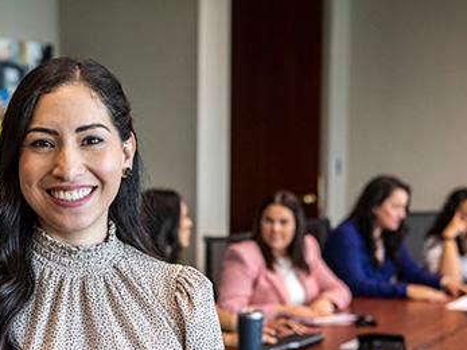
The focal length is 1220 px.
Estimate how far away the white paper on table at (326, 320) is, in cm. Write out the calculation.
Endpoints: (303, 319), (356, 319)
True size ~ 19.3 cm
Apparent size = 356 - 303 = 53 px
Distance from the camera = focal length * true size / apparent size = 1220 * 19.3 / 53 = 444.3 cm
